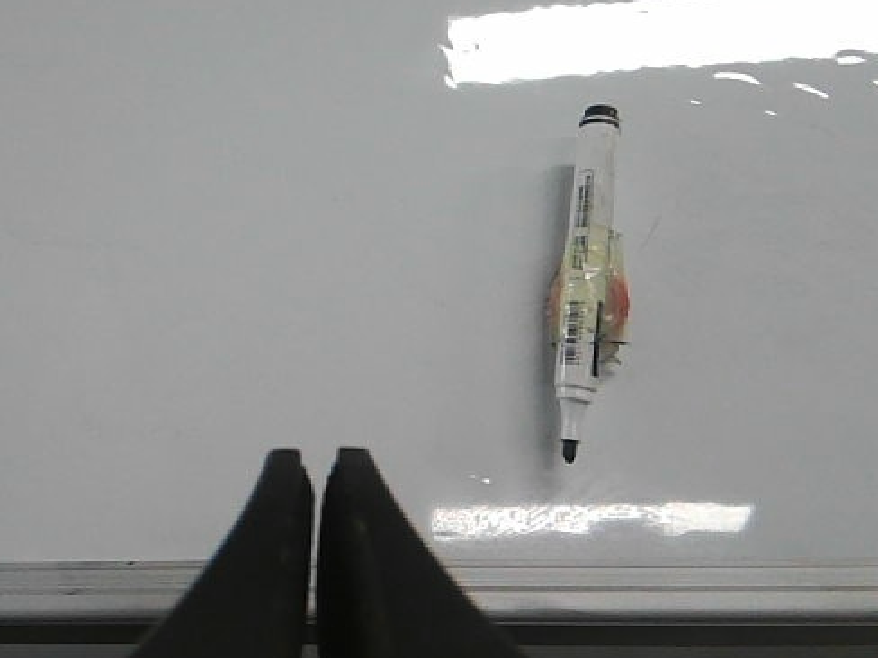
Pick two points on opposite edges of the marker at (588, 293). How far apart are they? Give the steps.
True size ≈ 11.5 cm
Edge pixels: (588, 108), (588, 407)
Size in the image = 407 − 108 = 299 px
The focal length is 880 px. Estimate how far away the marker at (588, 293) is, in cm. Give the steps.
Distance = focal length × true size ÷ size in the image = 880 × 11.5 ÷ 299 = 33.8 cm
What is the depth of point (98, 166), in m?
0.380
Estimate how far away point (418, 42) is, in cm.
39.4
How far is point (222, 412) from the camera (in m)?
0.340
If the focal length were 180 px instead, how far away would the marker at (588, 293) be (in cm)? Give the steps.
Distance = focal length × true size ÷ size in the image = 180 × 11.5 ÷ 299 = 6.9 cm
